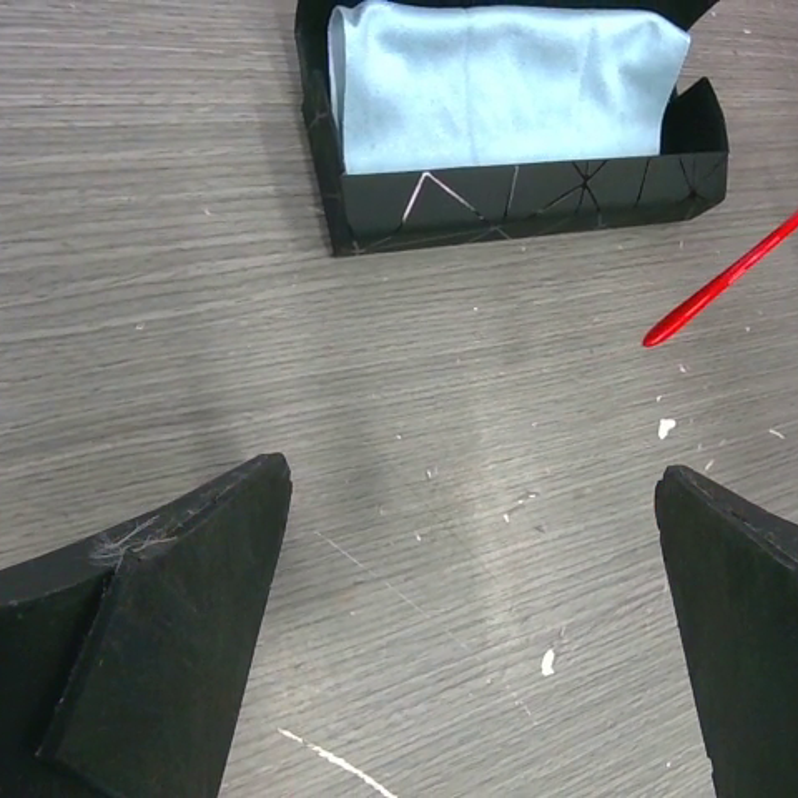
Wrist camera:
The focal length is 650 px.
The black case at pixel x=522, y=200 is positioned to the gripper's right.
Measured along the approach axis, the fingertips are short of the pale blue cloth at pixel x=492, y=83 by 0.156 metres.
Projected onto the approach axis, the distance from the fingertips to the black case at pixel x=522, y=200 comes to 0.111 metres.
